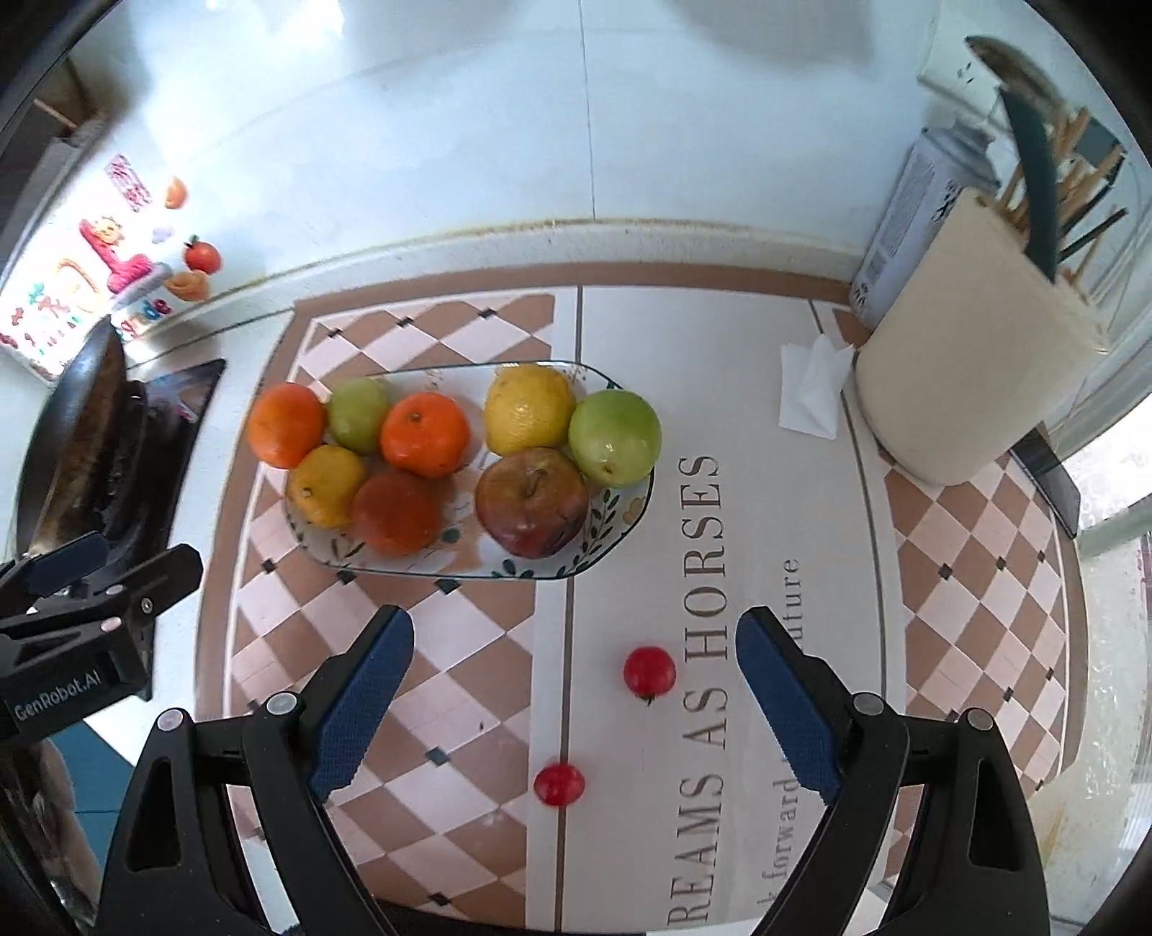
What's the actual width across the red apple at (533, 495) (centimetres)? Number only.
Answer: 6.1
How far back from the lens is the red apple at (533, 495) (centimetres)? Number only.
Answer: 24.3
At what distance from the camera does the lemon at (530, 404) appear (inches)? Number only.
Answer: 10.4
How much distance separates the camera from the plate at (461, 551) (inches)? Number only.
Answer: 11.2
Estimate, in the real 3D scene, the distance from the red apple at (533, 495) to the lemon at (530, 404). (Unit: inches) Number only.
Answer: 2.3
